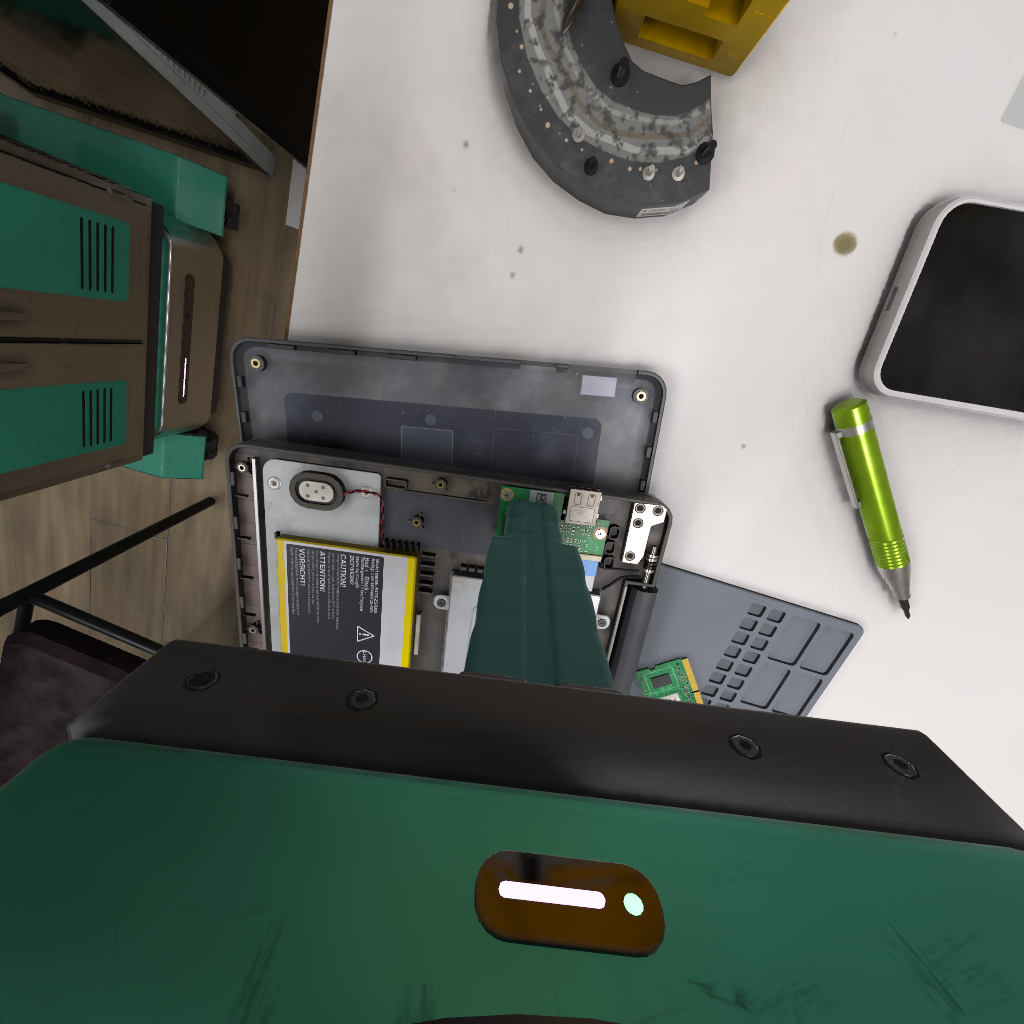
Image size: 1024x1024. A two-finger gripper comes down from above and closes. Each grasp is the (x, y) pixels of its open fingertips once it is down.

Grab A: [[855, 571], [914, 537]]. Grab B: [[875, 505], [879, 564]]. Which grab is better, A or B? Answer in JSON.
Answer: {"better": "A", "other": "too_narrow"}

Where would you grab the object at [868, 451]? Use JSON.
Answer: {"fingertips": [[831, 533], [909, 500]]}

